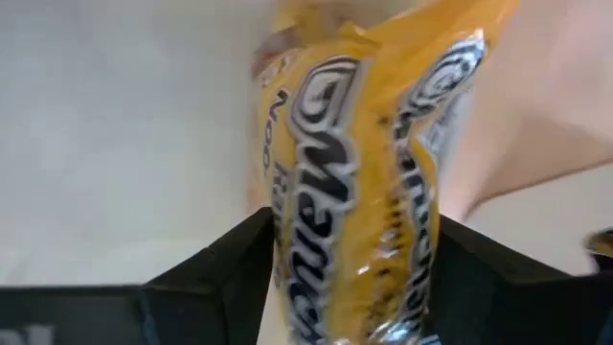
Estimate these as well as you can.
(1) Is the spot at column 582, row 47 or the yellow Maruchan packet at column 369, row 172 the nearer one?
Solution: the yellow Maruchan packet at column 369, row 172
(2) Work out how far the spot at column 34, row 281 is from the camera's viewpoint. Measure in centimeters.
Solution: 16.4cm
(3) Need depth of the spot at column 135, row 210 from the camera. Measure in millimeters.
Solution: 161mm
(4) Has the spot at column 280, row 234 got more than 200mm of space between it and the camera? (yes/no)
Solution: no
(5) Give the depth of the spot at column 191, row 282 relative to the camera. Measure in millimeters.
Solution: 59mm
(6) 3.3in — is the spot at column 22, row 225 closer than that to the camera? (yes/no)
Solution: no
